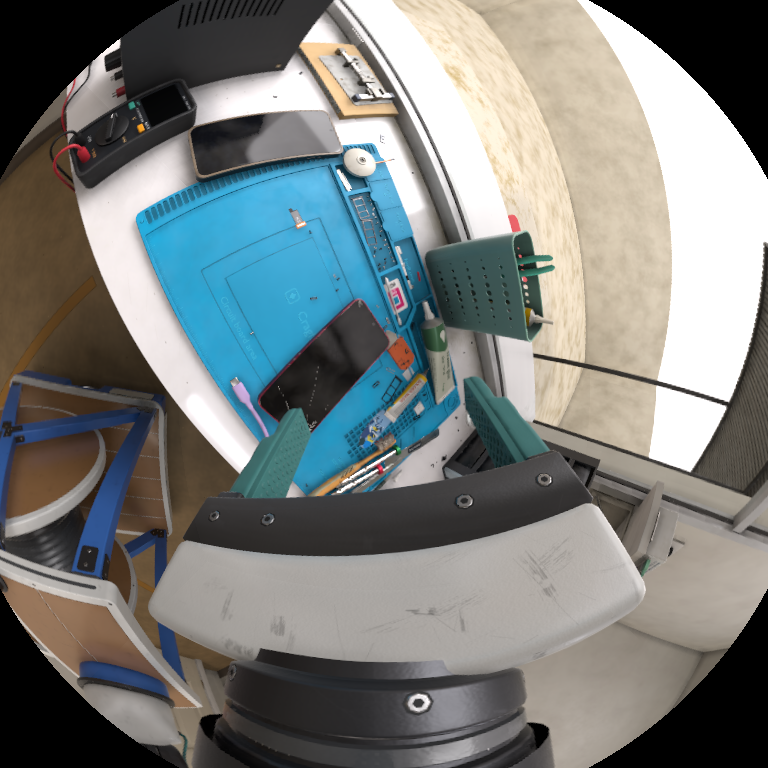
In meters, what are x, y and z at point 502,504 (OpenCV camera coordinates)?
(0.026, 0.027, 0.050)

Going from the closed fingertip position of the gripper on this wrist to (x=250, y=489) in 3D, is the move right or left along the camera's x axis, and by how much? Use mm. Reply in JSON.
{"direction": "left", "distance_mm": 53}

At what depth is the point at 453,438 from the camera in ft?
1.593

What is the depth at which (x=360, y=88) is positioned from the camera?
193 mm

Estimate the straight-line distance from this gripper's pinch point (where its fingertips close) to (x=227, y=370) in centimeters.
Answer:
17.0

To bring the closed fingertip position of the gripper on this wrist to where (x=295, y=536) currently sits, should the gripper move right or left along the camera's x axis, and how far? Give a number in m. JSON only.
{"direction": "left", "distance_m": 0.020}

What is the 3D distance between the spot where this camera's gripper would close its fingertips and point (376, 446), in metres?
0.225

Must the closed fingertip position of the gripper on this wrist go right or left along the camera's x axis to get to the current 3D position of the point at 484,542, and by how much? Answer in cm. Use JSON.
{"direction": "right", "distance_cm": 2.0}

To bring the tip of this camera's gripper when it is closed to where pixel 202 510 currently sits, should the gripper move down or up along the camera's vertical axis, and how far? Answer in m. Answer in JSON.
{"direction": "down", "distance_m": 0.026}

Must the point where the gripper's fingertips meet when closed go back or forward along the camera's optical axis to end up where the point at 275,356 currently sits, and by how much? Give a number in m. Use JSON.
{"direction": "forward", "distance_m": 0.100}

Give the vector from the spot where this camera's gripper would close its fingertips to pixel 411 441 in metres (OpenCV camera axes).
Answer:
(0.044, 0.077, 0.255)

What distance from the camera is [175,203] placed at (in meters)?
0.146

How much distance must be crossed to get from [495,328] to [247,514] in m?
0.339

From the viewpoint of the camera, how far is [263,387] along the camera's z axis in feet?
0.823

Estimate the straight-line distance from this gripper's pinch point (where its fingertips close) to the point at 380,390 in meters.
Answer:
0.194

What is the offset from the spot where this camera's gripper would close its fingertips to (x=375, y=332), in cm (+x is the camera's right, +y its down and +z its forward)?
(-1.0, -7.6, 15.9)

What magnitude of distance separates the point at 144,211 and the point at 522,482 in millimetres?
320

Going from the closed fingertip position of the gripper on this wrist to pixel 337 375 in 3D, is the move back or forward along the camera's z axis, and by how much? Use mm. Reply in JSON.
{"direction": "forward", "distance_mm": 140}

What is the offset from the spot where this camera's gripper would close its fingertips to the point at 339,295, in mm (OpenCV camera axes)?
(-49, -114, 129)

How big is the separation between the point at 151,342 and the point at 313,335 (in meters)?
0.171
